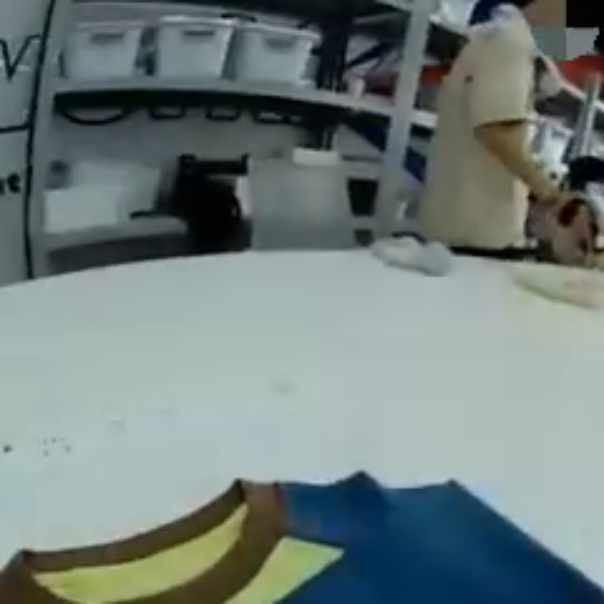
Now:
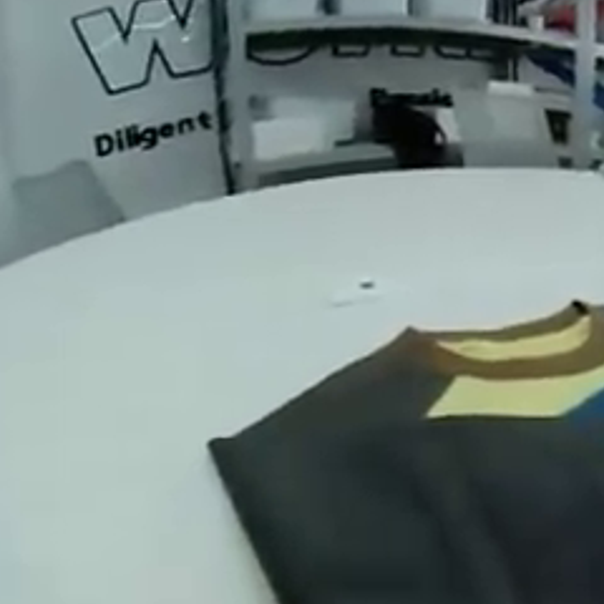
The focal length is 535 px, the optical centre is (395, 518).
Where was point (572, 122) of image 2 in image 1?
[379, 191]
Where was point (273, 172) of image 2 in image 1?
[61, 248]
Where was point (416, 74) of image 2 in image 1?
[232, 138]
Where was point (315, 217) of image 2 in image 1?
[6, 343]
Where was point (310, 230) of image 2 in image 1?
out of view
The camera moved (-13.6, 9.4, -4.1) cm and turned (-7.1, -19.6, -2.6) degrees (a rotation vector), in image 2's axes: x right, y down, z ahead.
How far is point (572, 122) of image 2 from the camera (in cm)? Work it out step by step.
Match in image 1: (379, 191)
Lens distortion: too large to triangulate
Depth by eye ≈ 185.9 cm
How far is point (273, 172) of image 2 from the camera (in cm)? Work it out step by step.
Match in image 1: (61, 248)
Lens distortion: too large to triangulate
Depth by eye ≈ 155.2 cm
